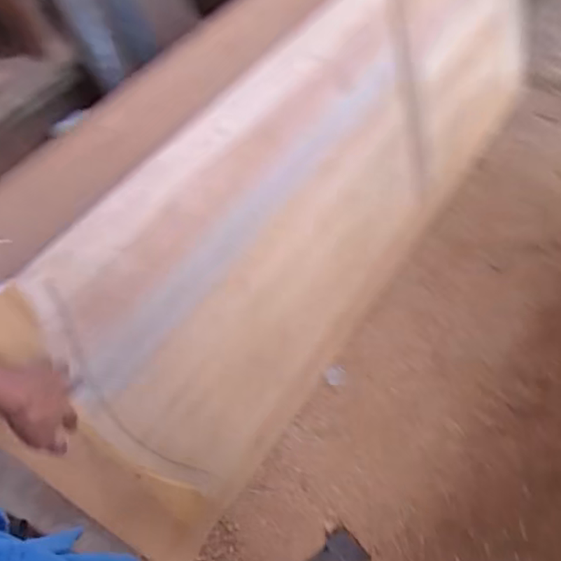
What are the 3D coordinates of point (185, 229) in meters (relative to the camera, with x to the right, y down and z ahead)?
(-0.176, -0.084, 1.091)

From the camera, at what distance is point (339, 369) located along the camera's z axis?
59.79 inches

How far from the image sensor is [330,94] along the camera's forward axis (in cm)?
131.6

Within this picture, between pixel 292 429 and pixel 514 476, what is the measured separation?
0.593 m

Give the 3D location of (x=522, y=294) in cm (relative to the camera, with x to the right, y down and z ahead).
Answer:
(73.7, 4.9, 161.9)

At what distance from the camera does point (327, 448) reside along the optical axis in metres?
1.390

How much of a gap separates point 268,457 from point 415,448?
0.386m

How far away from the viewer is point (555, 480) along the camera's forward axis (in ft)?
4.106

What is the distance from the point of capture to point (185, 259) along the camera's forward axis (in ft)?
3.622

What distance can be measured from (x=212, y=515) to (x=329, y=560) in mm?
314

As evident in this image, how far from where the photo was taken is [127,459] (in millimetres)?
1035

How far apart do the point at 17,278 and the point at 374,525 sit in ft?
3.170

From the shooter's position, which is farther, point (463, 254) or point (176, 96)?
point (463, 254)

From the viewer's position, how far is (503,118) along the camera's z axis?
6.919 ft

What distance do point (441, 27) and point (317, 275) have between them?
2.375 ft

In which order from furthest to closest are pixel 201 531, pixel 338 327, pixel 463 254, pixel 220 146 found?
1. pixel 463 254
2. pixel 338 327
3. pixel 201 531
4. pixel 220 146

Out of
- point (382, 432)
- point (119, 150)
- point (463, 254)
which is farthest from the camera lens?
point (463, 254)

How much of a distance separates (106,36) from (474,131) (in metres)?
1.220

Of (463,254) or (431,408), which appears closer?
(431,408)

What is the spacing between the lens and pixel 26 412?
2.006 ft

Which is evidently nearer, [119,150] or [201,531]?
[119,150]

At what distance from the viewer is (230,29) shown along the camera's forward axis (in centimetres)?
105.8

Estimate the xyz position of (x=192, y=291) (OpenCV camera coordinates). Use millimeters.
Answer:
(-173, 33, 1135)
